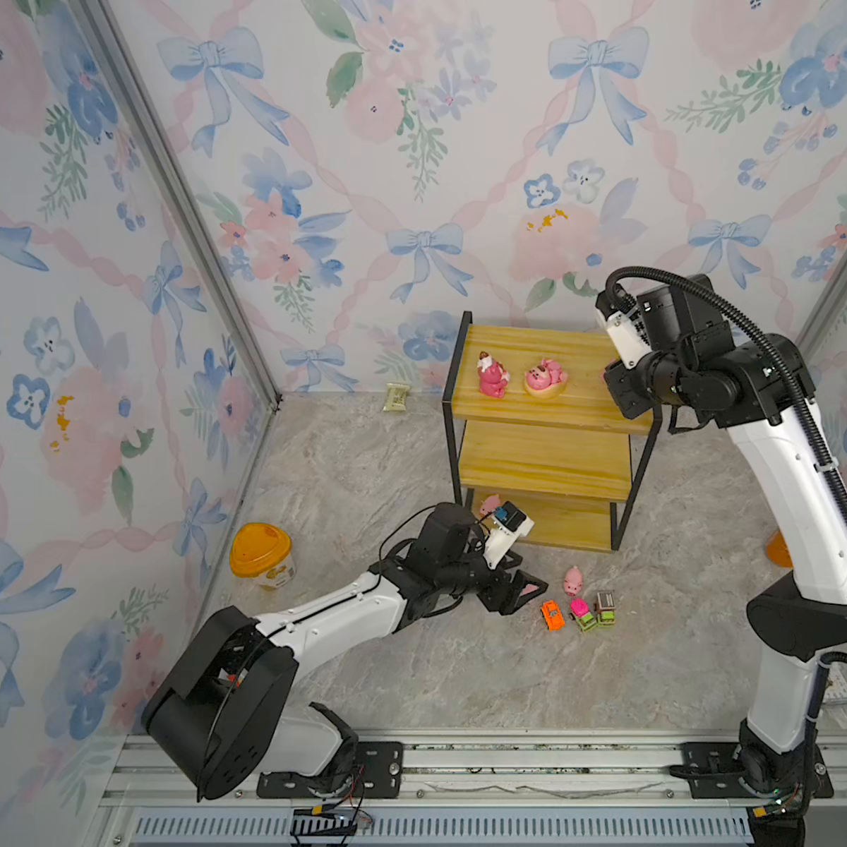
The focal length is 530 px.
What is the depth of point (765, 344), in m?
0.434
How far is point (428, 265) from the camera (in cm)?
101.0
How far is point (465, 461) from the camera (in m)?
0.893
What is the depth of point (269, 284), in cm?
103.6
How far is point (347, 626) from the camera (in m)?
0.532
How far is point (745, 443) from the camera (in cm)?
47.3
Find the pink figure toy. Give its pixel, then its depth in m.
(494, 378), 0.717 m
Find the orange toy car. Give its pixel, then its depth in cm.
(553, 617), 87.9 cm
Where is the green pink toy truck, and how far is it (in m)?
(579, 608), 0.880 m
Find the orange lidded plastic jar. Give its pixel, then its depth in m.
(261, 552), 0.853 m
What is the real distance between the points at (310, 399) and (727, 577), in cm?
96.4
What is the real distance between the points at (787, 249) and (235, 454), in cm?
117.1
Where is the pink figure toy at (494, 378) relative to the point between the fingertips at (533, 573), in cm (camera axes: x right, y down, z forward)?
-6.1, -29.1, -11.2
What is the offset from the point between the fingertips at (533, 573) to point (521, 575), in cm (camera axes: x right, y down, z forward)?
-2.3, -1.8, -8.9
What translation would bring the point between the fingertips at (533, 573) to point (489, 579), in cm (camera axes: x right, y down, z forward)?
-6.8, -1.1, -8.2
